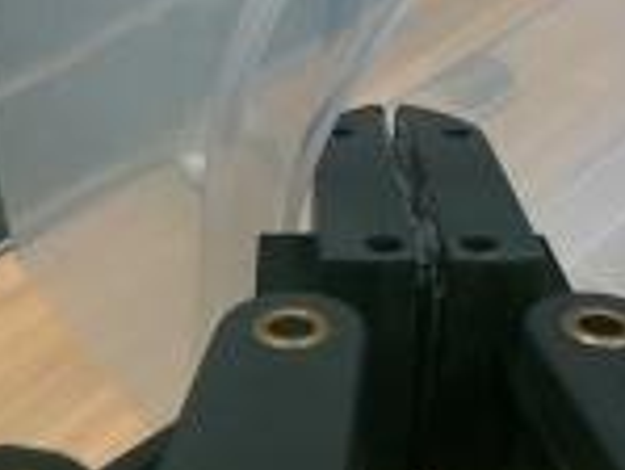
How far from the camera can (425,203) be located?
10.0 cm

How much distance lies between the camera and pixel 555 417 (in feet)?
0.235

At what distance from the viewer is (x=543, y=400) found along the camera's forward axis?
74mm

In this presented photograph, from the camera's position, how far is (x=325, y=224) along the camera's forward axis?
93 mm

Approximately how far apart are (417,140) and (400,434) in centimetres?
4.5

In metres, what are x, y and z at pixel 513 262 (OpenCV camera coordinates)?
(0.019, 0.003, 0.086)

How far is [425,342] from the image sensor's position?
0.296 feet

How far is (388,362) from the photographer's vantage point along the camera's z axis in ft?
0.291

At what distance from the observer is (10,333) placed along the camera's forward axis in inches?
15.53

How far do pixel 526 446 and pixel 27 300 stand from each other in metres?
0.356

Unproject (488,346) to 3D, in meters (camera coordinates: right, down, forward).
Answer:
(0.017, 0.011, 0.088)

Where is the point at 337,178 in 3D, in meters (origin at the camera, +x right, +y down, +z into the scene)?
(0.003, -0.007, 0.103)

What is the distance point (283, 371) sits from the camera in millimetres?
72

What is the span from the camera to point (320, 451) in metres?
0.064
